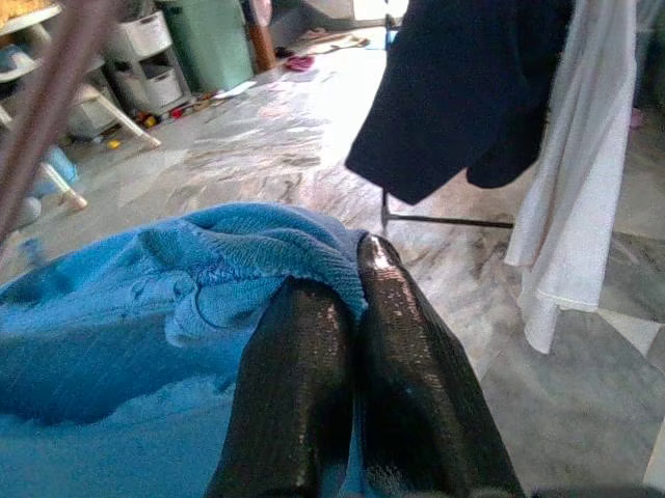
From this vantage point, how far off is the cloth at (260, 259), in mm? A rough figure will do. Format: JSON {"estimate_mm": 78}
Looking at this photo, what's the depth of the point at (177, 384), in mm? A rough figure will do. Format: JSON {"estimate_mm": 129}
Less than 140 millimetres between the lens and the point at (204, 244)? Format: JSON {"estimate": true}
